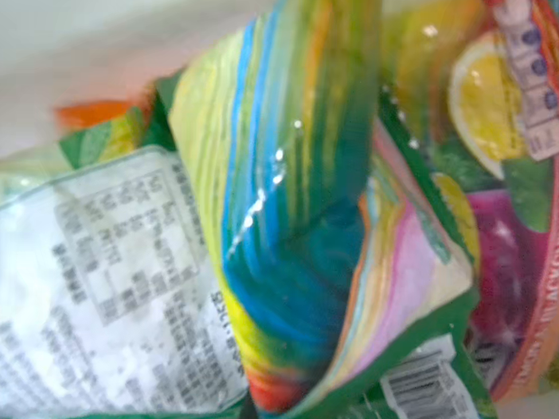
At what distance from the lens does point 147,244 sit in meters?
0.072

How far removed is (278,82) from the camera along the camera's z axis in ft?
0.214

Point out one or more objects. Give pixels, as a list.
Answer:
- orange-red packet (552,198)
- green packet (302,198)

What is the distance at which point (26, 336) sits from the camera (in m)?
0.067

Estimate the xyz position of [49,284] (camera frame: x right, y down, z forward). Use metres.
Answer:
(-0.038, 0.012, 0.067)

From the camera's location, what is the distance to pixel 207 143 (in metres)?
0.070

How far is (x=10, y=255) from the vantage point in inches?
2.68

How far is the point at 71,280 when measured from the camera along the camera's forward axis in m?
0.068

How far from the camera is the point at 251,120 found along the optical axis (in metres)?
0.067

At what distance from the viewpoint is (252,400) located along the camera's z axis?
0.257 feet
